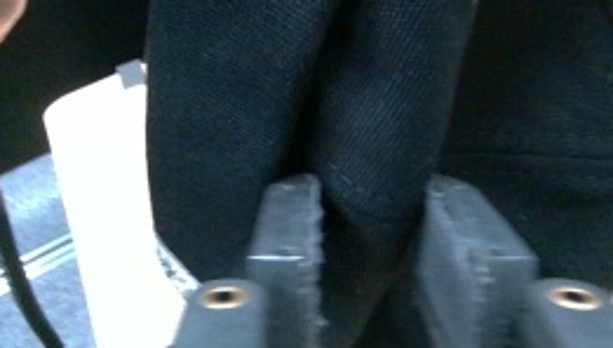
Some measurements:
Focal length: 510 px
Query: How far does the spot at (97, 156) sit from the cap at (531, 43)?
A) 0.64 m
B) 0.42 m
C) 0.96 m
D) 0.28 m
Result: D) 0.28 m
Query: How far from the camera would you say the cap at (531, 43) is?
A) 0.14 m
B) 0.22 m
C) 0.09 m
Result: A) 0.14 m
Query: How far is the spot at (83, 219) from where the picture was taken?
A) 0.09 m
B) 0.29 m
C) 0.53 m
D) 0.16 m
Result: B) 0.29 m
